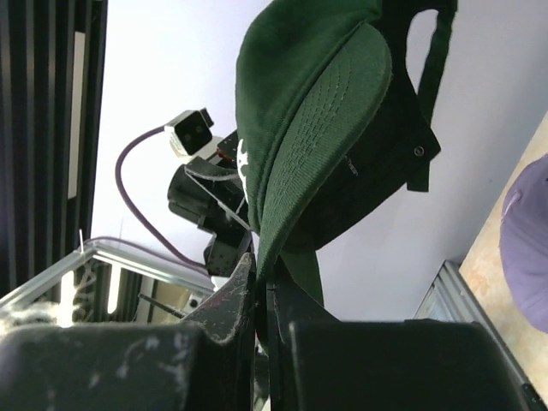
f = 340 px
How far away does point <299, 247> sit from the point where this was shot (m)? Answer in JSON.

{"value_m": 0.163}

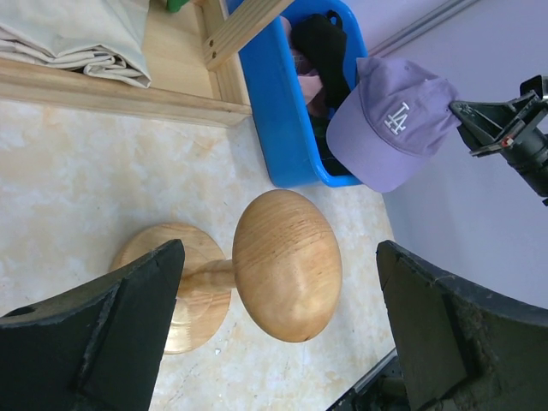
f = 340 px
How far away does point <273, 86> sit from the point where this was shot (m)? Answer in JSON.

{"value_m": 0.528}

